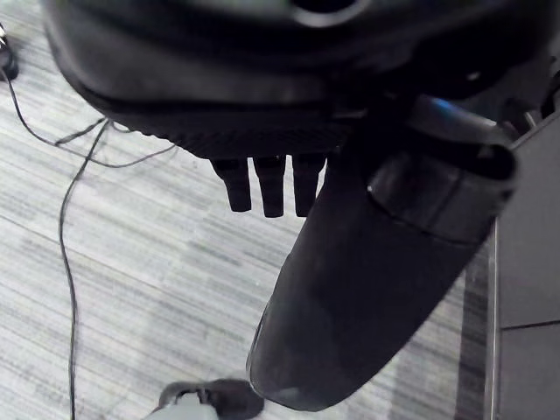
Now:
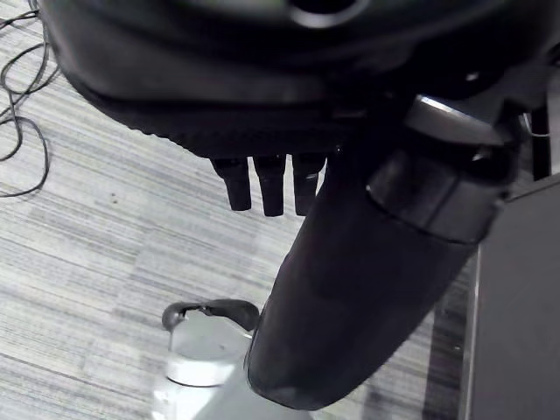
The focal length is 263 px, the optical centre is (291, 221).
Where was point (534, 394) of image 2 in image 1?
[530, 253]
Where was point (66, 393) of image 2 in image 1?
[145, 298]
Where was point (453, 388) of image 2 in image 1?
[478, 342]
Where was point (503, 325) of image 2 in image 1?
[503, 225]
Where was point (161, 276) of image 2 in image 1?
[223, 220]
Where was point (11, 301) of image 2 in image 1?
[111, 226]
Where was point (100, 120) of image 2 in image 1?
hidden
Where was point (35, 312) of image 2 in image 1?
[128, 236]
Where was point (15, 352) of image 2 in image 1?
[109, 263]
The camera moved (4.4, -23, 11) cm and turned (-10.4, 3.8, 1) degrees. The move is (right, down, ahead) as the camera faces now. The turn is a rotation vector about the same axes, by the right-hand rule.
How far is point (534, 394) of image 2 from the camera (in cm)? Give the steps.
In image 1: (530, 253)
Lens distortion: small
With the camera's turn undone = (530, 253) rotated by (10.4, -3.8, -1) degrees = (499, 201)
Parallax in y = 201 − 394 = -193 px
Pixels from centre = 201 − 221 = -20 px
Depth = (focal length × move down − pixels from centre × move ahead) ÷ parallax = (263 × (-23) − (-20) × 11) ÷ (-193) = (-6049 − (-220)) ÷ (-193) = -5829 ÷ (-193) = 30.2 cm
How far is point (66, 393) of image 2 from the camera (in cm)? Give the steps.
In image 1: (145, 298)
Lens distortion: small
With the camera's turn undone = (145, 298) rotated by (10.4, -3.8, -1) degrees = (128, 253)
Parallax in y = 253 − 393 = -140 px
Pixels from centre = 253 − 221 = 32 px
Depth = (focal length × move down − pixels from centre × move ahead) ÷ parallax = (263 × (-23) − 32 × 11) ÷ (-140) = (-6049 − 352) ÷ (-140) = -6401 ÷ (-140) = 45.7 cm
